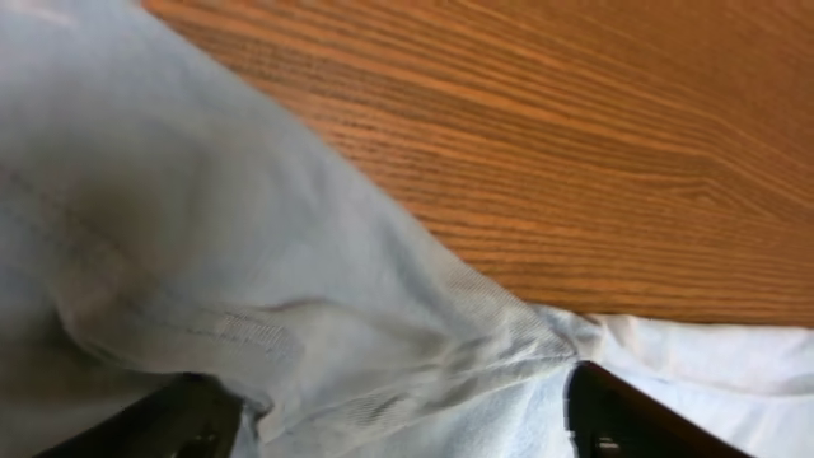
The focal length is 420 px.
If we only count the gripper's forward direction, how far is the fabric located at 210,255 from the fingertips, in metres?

~0.015 m.

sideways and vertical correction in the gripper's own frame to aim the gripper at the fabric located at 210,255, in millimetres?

Left 47 mm / up 23 mm.

